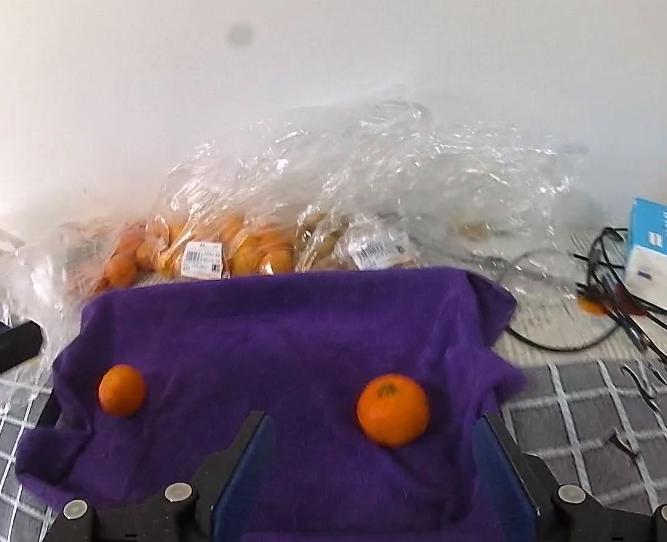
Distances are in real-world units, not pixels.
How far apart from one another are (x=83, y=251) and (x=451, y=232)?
40.5cm

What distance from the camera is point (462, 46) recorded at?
32.0cm

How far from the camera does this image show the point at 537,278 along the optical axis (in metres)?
0.306

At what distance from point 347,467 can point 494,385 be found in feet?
0.328

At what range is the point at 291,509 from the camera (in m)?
0.181

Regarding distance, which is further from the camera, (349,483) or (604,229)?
(604,229)

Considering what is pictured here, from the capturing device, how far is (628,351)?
9.13 inches

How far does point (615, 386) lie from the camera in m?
0.205

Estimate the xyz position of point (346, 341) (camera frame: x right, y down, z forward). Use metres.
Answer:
(0.009, 0.053, 0.281)

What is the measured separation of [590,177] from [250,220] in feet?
1.299

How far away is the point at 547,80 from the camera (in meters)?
0.320

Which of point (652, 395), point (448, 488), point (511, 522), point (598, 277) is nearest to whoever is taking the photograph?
point (511, 522)

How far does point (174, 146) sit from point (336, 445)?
38.9 cm

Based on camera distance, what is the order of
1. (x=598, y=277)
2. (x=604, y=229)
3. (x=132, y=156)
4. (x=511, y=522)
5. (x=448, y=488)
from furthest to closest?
1. (x=132, y=156)
2. (x=604, y=229)
3. (x=598, y=277)
4. (x=448, y=488)
5. (x=511, y=522)

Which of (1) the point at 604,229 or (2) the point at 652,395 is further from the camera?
(1) the point at 604,229

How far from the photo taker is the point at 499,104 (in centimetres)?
34.6

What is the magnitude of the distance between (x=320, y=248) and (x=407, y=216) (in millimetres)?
84

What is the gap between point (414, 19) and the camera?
1.027 feet

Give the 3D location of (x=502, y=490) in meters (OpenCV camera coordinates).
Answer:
(0.040, 0.052, 0.071)

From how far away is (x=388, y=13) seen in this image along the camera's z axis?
0.313 meters

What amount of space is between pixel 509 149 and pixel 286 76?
23.7cm

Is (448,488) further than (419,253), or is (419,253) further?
(419,253)

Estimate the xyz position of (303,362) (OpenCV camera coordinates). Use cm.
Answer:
(-2.3, 6.7, 26.9)
